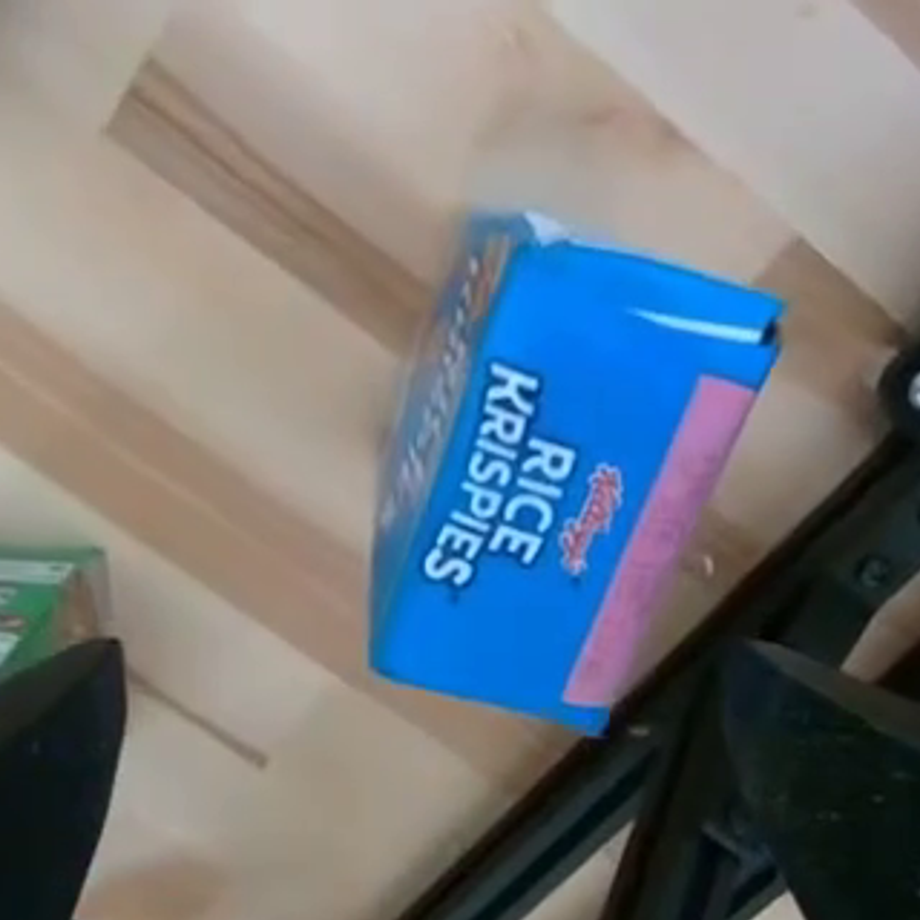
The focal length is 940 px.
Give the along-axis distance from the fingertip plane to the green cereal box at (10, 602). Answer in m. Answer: 0.121 meters
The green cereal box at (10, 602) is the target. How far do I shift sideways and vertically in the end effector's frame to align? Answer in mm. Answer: Left: 95 millimeters / down: 48 millimeters
